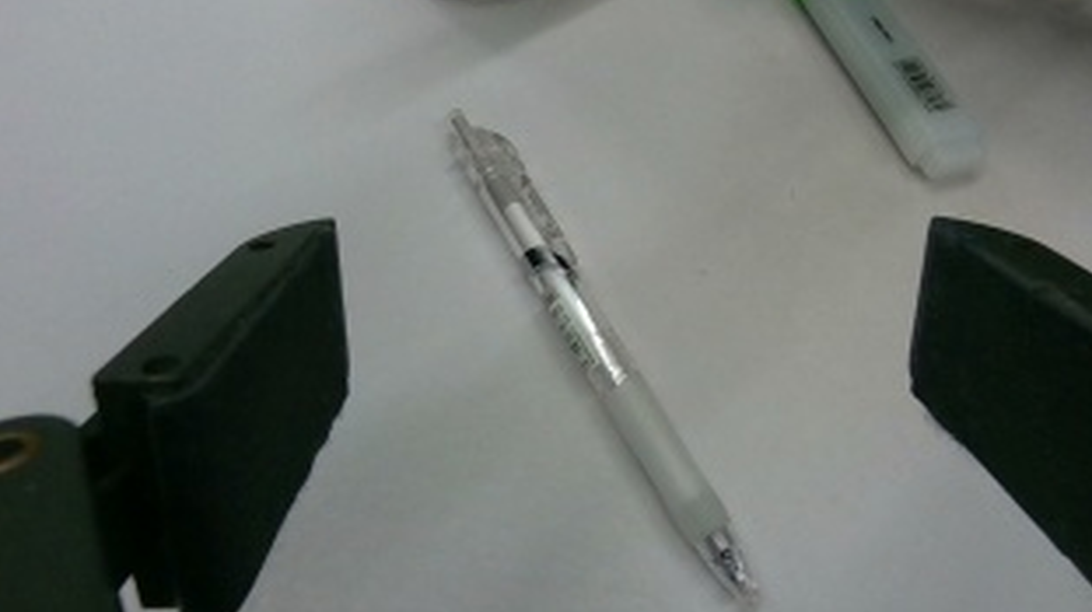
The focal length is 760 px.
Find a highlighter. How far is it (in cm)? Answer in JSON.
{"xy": [929, 124], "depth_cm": 23.2}
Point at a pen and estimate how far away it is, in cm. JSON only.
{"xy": [491, 159], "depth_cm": 21.9}
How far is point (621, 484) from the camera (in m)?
0.176
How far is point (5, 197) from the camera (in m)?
0.200
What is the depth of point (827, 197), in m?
0.231
